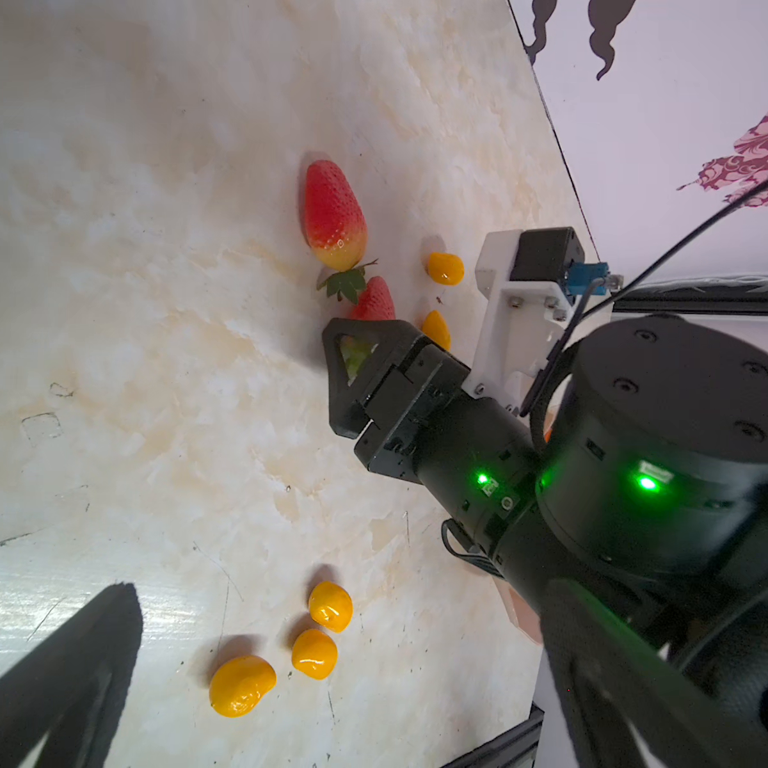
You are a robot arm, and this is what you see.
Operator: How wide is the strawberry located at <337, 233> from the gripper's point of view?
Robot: roughly 1.3 inches
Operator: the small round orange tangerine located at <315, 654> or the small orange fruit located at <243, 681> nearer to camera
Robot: the small orange fruit
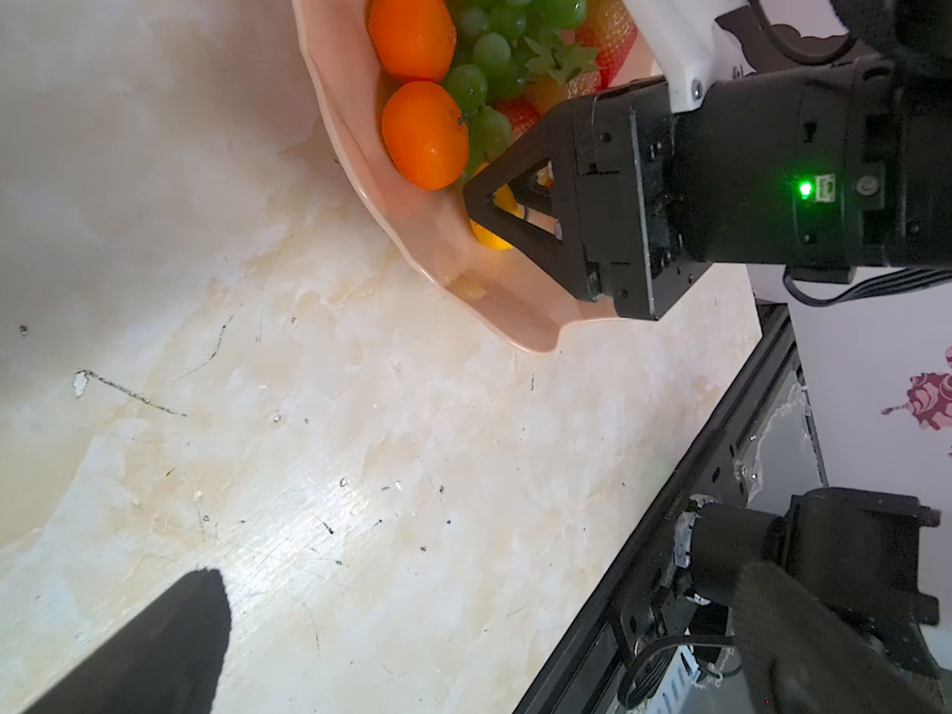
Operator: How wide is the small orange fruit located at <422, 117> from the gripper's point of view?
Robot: roughly 1.4 inches
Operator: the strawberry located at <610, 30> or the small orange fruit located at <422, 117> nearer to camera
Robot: the small orange fruit
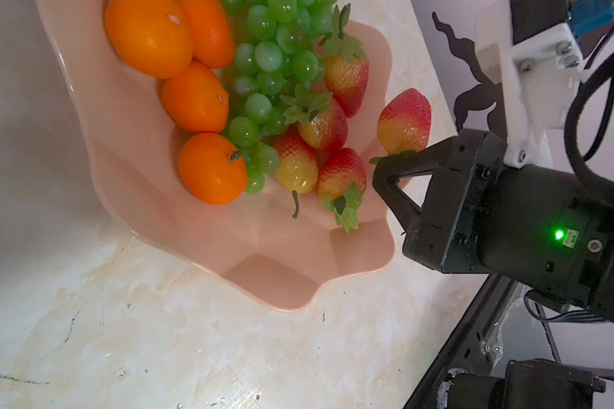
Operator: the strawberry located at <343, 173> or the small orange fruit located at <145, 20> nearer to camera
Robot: the small orange fruit
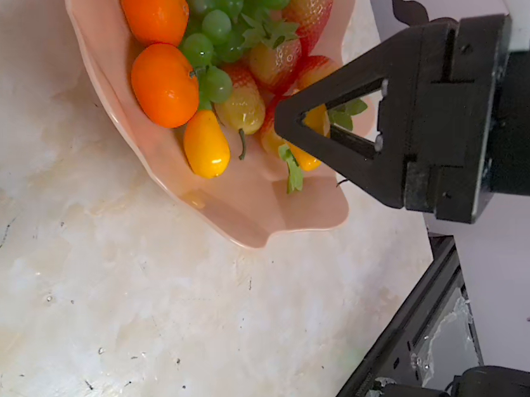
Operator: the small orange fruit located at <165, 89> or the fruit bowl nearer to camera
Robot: the small orange fruit
